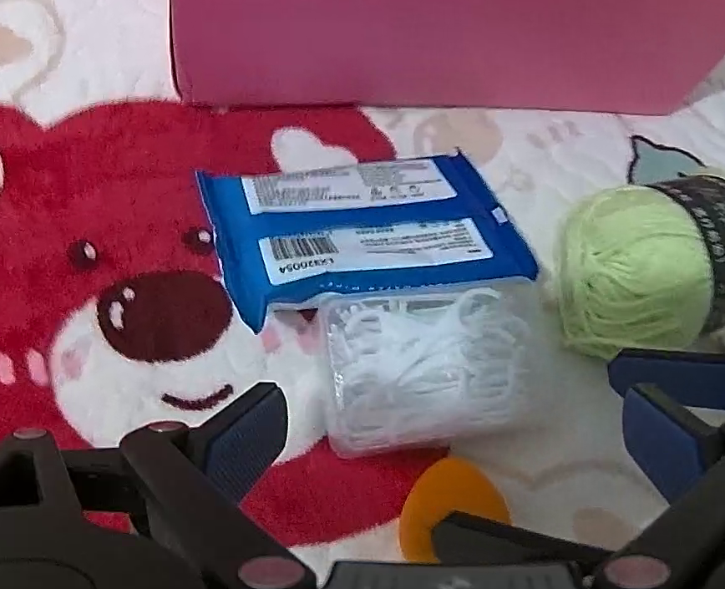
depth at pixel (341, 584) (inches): 2.4
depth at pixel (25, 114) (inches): 10.2
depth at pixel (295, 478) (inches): 8.8
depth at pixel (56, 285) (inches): 9.1
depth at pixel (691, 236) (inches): 8.5
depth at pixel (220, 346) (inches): 9.4
